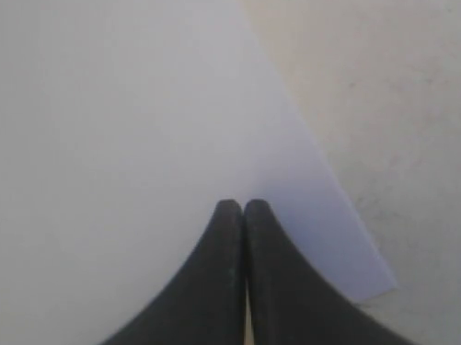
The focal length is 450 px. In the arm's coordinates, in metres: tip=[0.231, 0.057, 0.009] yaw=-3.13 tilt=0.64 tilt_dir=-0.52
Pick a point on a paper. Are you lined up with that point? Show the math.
Paper: at (117, 103)
Where the gripper would land if lowered straight down: (252, 236)
Error right in the image ~ -0.054 m
Error up in the image ~ 0.036 m
Image right, in the arm's axes = (cos(yaw), sin(yaw)) = (cos(-3.13), sin(-3.13)) = (-1.000, -0.012)
Image up, in the arm's axes = (-sin(yaw), cos(yaw)) = (0.012, -1.000)
Move = error right * image right + error up * image up = -0.054 * (-1.000, -0.012) + 0.036 * (0.012, -1.000) = (0.054, -0.035) m
Goal = tip + move = (0.231, 0.057) + (0.054, -0.035) = (0.285, 0.022) m
Distance to move = sqrt(0.054**2 + (-0.035)**2) = 0.064 m
Lined up (within 0.02 m)? 0.064 >= 0.02, so no
